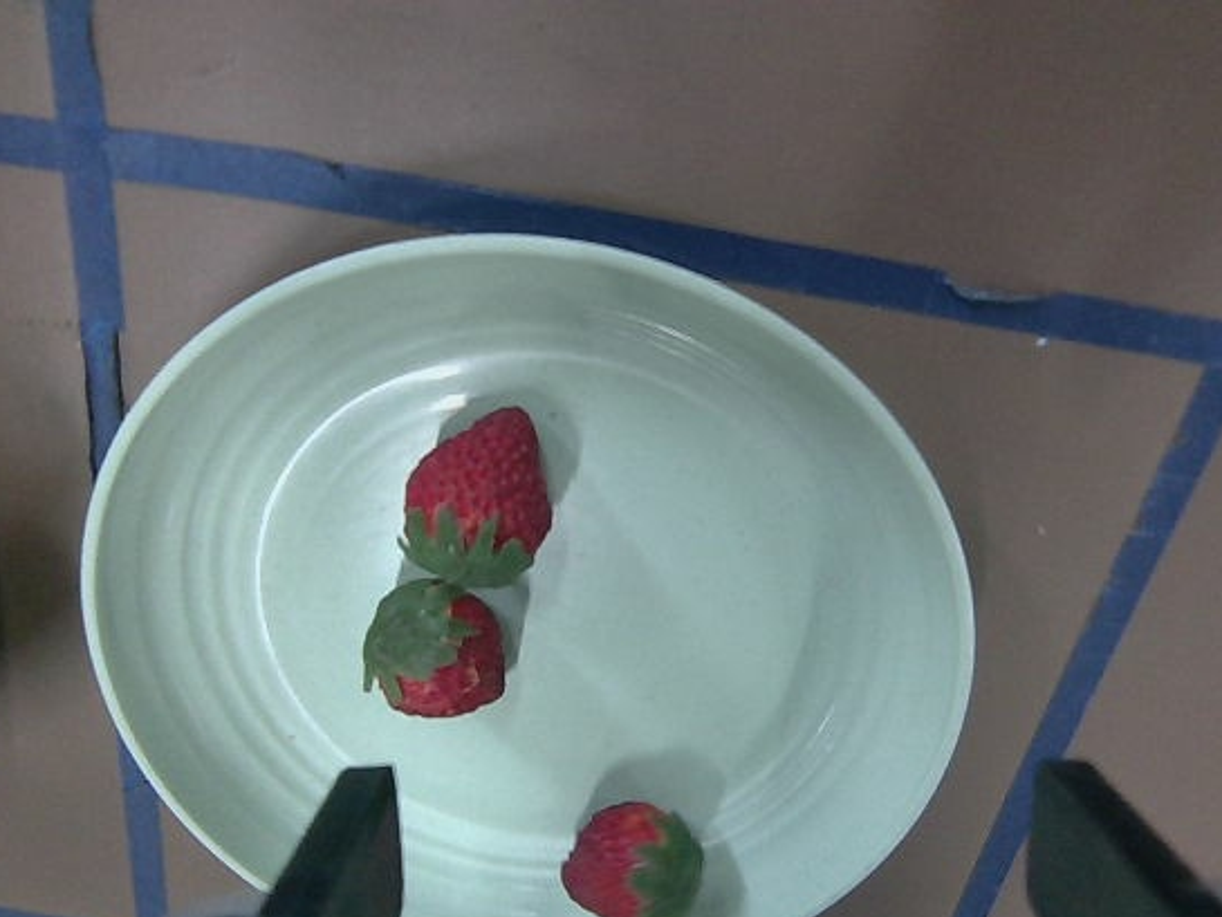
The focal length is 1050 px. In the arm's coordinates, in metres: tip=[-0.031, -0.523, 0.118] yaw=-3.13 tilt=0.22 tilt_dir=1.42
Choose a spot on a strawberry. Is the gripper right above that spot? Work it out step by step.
Strawberry: at (631, 868)
Spot straight below the gripper: (708, 554)
Offset right in the image ≈ -0.018 m
Offset up in the image ≈ -0.079 m
Image right, in the arm's axes = (cos(yaw), sin(yaw)) = (cos(-3.13), sin(-3.13)) = (-1.000, -0.012)
Image up, in the arm's axes = (-sin(yaw), cos(yaw)) = (0.012, -1.000)
Move = offset right × image right + offset up × image up = -0.018 × (-1.000, -0.012) + (-0.079) × (0.012, -1.000) = (0.017, 0.079) m
New position = tip + move = (-0.031, -0.523) + (0.017, 0.079) = (-0.014, -0.444) m
Length of the move = √(0.017² + 0.079²) = 0.081 m
Lined up (within 0.02 m)? 0.081 ≥ 0.02, so no
